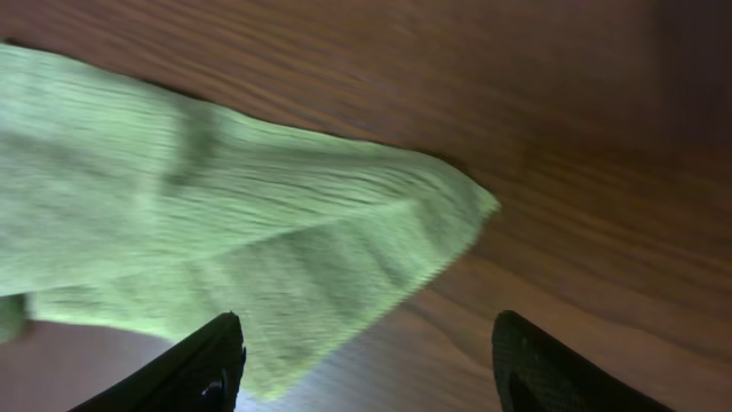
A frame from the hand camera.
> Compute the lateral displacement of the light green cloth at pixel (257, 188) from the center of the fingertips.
Left: 2.1 in.
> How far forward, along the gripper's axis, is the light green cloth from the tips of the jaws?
4.1 in.
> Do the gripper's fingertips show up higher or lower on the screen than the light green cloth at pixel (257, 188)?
Lower.
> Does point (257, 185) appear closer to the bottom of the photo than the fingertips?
No.
